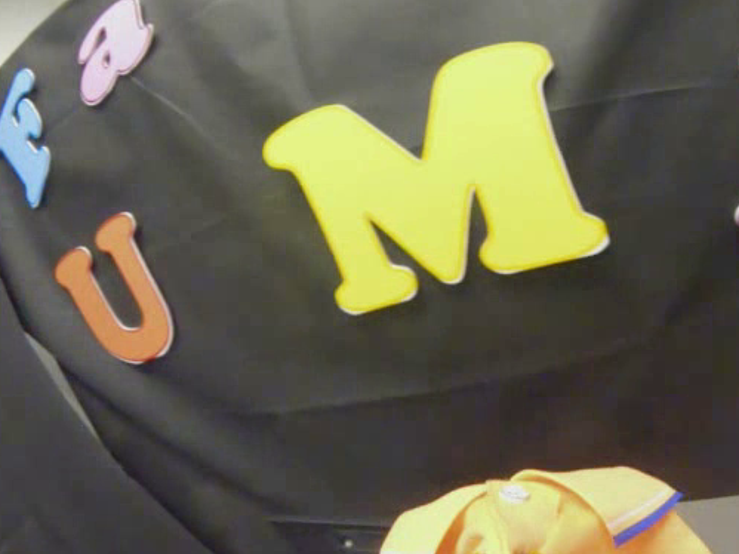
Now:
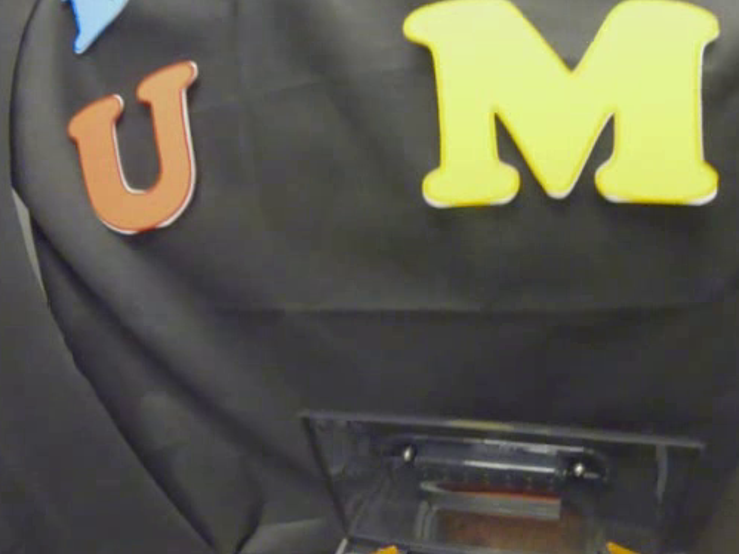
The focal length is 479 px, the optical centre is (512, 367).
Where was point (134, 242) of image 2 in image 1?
[143, 369]
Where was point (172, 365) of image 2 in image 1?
[208, 462]
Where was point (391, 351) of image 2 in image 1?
[371, 435]
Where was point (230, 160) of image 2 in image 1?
[190, 295]
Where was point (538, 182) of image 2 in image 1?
[431, 275]
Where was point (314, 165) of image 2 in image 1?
[252, 292]
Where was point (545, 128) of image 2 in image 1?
[417, 222]
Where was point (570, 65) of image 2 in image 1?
[417, 153]
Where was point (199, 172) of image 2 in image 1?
[170, 308]
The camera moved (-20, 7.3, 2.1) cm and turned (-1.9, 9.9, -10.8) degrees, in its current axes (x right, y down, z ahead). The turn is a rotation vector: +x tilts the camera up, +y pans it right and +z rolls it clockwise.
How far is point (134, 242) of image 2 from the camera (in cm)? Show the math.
In image 1: (143, 369)
Lens distortion: too large to triangulate
Depth ≈ 58.1 cm
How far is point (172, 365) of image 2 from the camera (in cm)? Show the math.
In image 1: (208, 462)
Lens distortion: too large to triangulate
Depth ≈ 71.0 cm
